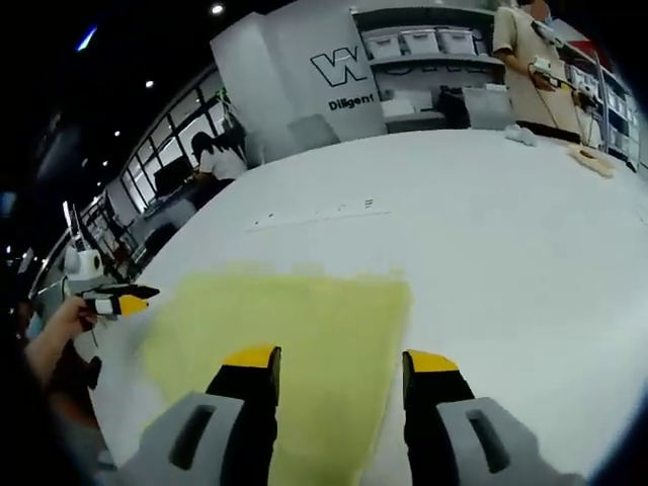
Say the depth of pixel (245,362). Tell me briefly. It's 8.1 centimeters away.
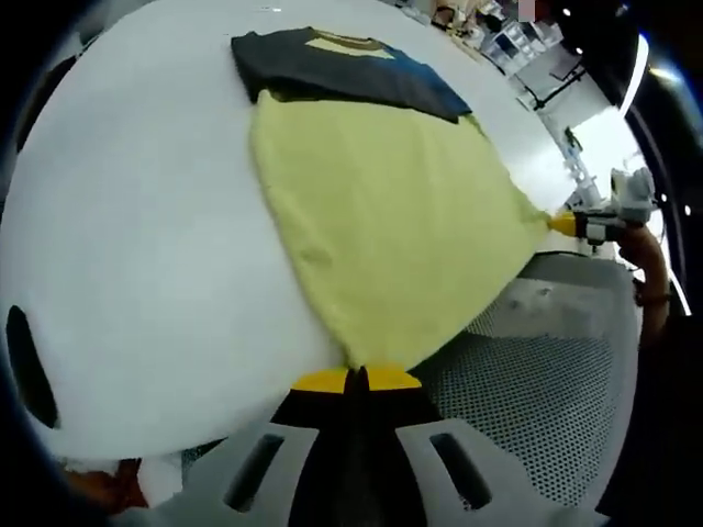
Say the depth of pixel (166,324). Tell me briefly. It's 9.6 centimeters away.
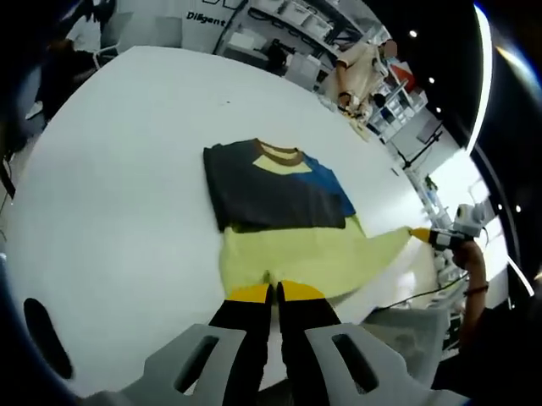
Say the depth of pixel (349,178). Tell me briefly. It's 54.3 centimeters away.
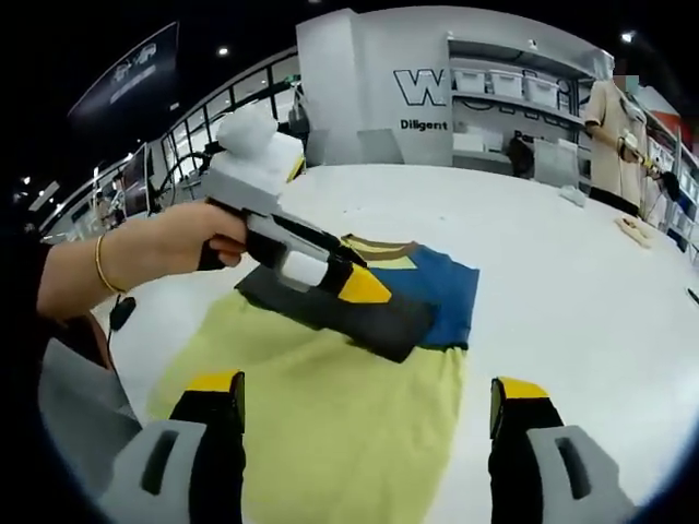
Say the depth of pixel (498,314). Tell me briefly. It's 24.8 centimeters away.
